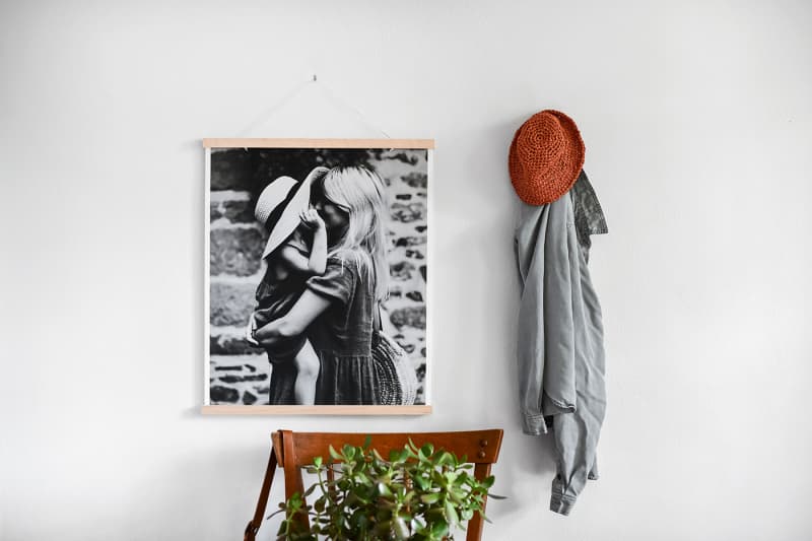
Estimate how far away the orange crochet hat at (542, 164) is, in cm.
166.0
